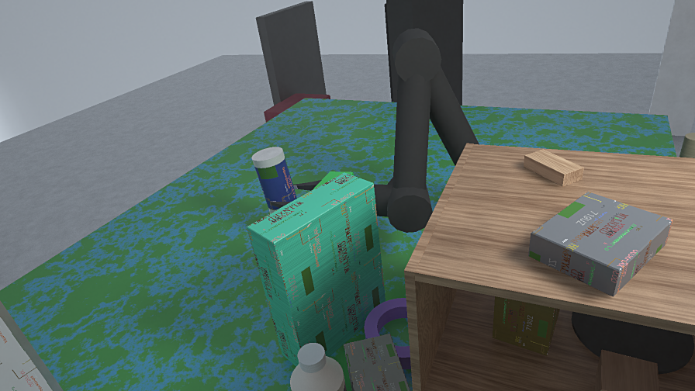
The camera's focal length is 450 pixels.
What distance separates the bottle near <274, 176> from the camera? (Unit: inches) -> 32.6 inches
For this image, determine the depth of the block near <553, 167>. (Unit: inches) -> 16.2 inches
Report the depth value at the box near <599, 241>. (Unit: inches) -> 11.8 inches
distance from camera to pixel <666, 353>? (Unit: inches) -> 16.0 inches
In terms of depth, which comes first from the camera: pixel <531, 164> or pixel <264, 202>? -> Pixel <531, 164>
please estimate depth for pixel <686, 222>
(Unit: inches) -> 13.5 inches
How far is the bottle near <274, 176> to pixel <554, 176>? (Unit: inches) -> 20.8 inches
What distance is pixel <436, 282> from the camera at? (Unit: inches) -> 12.9 inches
